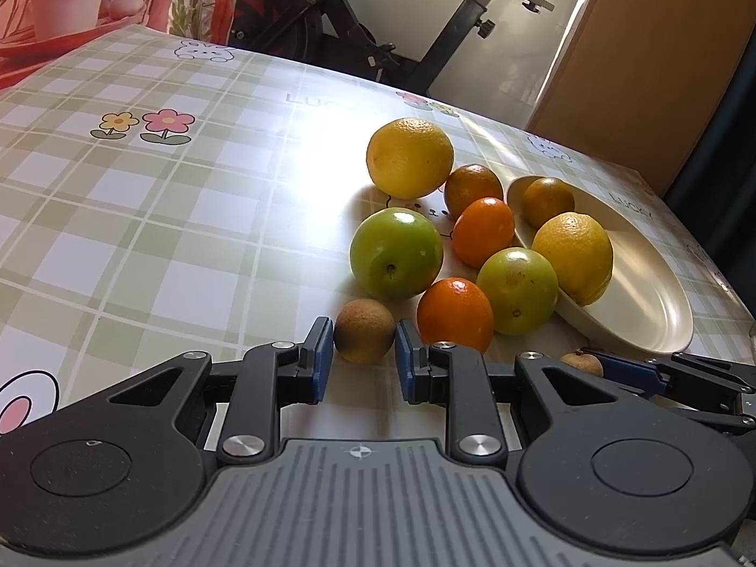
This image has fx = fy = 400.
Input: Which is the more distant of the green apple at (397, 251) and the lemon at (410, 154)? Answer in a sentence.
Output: The more distant is the lemon.
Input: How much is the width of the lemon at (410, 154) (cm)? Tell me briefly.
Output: Roughly 5.5 cm.
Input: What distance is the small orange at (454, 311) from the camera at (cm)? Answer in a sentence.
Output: It's about 16.2 cm away.
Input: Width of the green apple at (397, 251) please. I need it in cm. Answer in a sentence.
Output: My estimate is 4.3 cm.
